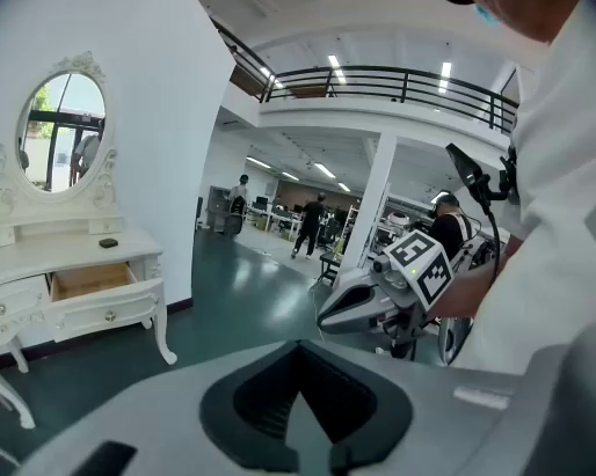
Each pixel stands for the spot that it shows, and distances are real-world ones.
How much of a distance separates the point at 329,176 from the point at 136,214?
4.910 meters

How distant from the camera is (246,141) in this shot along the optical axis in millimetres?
4304

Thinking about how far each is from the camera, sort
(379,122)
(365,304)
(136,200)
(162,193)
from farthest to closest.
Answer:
(379,122), (162,193), (136,200), (365,304)

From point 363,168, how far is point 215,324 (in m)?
4.688

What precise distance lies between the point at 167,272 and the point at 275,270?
1.910 meters

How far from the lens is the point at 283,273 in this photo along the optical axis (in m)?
2.875

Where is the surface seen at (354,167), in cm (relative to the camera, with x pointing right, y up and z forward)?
(149.4, 190.7, 449.8)

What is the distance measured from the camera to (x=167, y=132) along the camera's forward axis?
2.848 feet

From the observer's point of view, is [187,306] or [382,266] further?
[187,306]

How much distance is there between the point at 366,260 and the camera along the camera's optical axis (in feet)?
8.461

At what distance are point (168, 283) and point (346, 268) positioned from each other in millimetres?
2315

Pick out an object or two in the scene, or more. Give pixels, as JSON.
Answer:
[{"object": "drawer", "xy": [92, 279]}]

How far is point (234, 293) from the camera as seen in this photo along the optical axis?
1.893 meters

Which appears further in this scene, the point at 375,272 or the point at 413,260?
the point at 375,272

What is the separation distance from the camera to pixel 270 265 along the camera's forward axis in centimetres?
307.2

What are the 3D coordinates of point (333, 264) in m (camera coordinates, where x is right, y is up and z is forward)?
(0.616, -0.456, 2.976)

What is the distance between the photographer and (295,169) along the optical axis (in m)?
5.210

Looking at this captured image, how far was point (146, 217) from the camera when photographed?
0.922 meters
